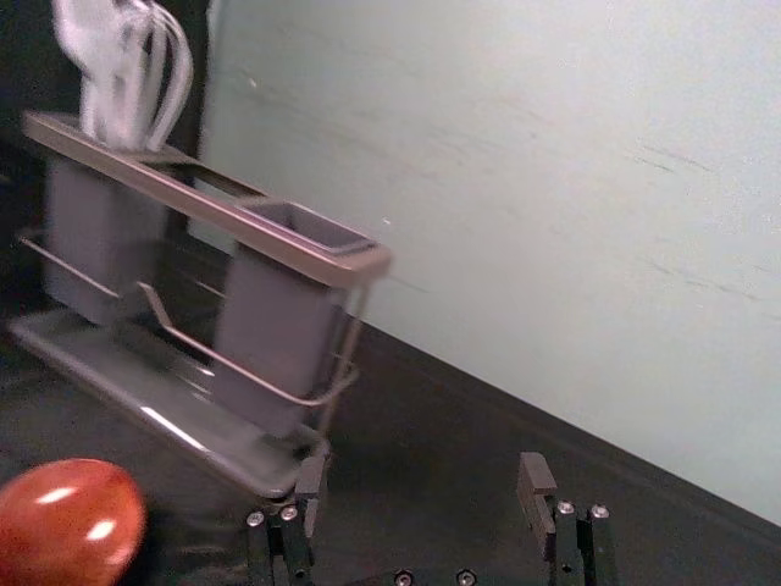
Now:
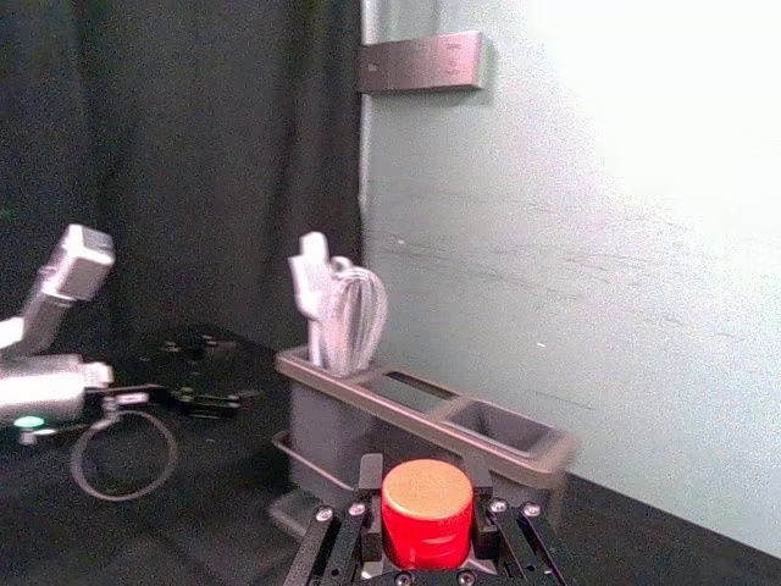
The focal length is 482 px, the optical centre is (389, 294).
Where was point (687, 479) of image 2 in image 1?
[493, 361]
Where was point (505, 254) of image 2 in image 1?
[367, 117]
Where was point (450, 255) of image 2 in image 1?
[308, 109]
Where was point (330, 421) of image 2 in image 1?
[97, 211]
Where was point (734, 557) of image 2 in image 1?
[518, 411]
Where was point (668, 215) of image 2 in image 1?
[531, 103]
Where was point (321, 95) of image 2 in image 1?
out of view
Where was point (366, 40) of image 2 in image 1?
out of view
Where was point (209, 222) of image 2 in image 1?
out of view
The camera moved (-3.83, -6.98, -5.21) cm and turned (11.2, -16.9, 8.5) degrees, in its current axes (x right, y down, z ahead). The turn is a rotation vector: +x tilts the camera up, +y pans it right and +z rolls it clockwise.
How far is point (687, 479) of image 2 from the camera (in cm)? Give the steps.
Match in image 1: (493, 361)
Lens distortion: small
Without the rotation = (493, 361) rotated by (-11.2, 16.9, -8.5) degrees = (685, 445)
Disparity in y = 445 - 479 = -34 px
Pixels from centre = 445 - 294 = 151 px
Depth = (focal length · move down - pixels from centre · move ahead) / disparity = (482 · (-6.98) - 151 · (-5.21)) / (-34) = (-3364.36 - (-786.71)) / (-34) = -2577.65 / (-34) = 75.8 cm
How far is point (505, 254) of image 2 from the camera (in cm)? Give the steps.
Match in image 1: (367, 117)
Lens distortion: small
Without the rotation = (367, 117) rotated by (-11.2, 16.9, -8.5) degrees = (490, 210)
Disparity in y = 210 - 254 = -44 px
Pixels from centre = 210 - 294 = -84 px
Depth = (focal length · move down - pixels from centre · move ahead) / disparity = (482 · (-6.98) - (-84) · (-5.21)) / (-44) = (-3364.36 - 437.64) / (-44) = -3802 / (-44) = 86.4 cm
